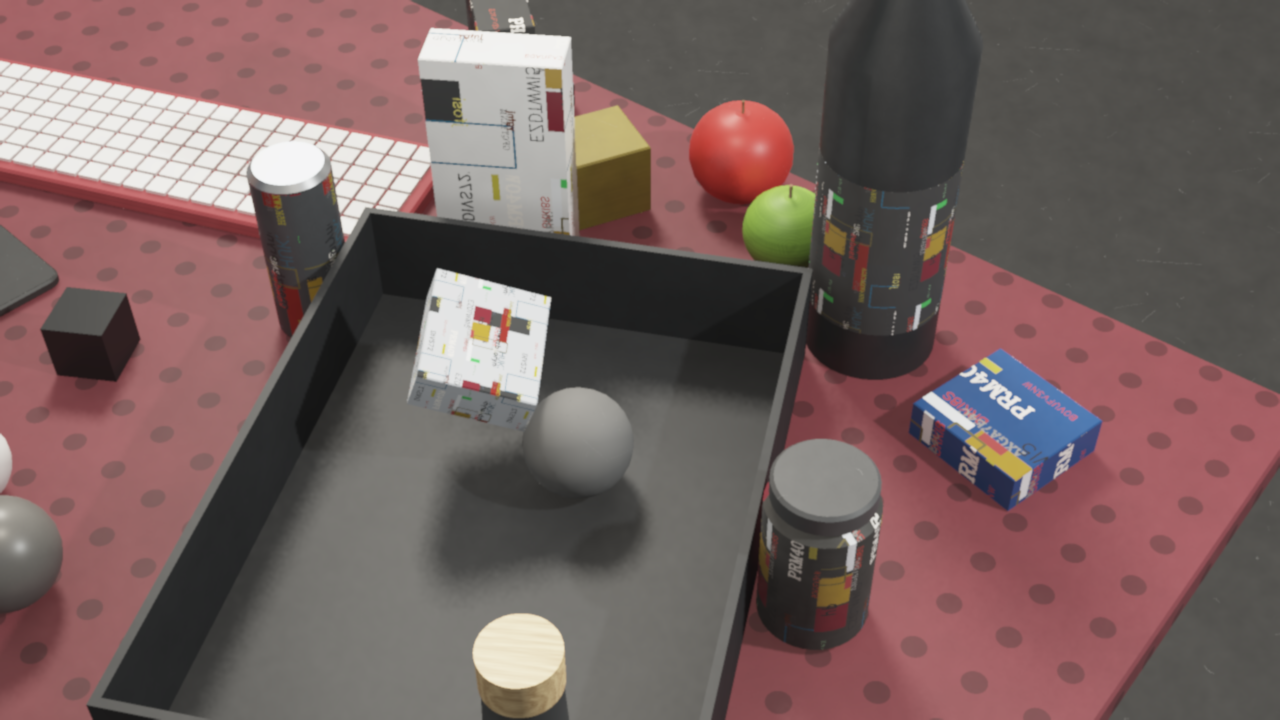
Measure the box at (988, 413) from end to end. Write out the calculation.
Real span ≈ 8.9 cm
Edge pixels: (948, 382), (1062, 472)
Span in the image = sqrt((1062 - 948)^2 + (472 - 382)^2) = 145 px
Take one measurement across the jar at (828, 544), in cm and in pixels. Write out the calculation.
Real span ≈ 6.1 cm
Edge pixels: (760, 539), (876, 549)
Span in the image = sqrt((876 - 760)^2 + (549 - 539)^2) = 116 px
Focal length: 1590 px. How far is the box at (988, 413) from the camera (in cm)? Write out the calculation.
Depth = focal length * real span / span in the image = 1590 * 8.9 / 145 = 97.6 cm
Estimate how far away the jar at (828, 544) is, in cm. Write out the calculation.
Depth = focal length * real span / span in the image = 1590 * 6.1 / 116 = 83.6 cm
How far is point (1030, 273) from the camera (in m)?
2.05
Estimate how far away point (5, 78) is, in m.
1.27
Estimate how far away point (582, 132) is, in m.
1.15
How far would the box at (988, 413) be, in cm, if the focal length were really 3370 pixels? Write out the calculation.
Depth = focal length * real span / span in the image = 3370 * 8.9 / 145 = 206.8 cm
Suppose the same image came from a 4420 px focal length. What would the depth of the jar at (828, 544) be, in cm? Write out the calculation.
Depth = focal length * real span / span in the image = 4420 * 6.1 / 116 = 232.4 cm
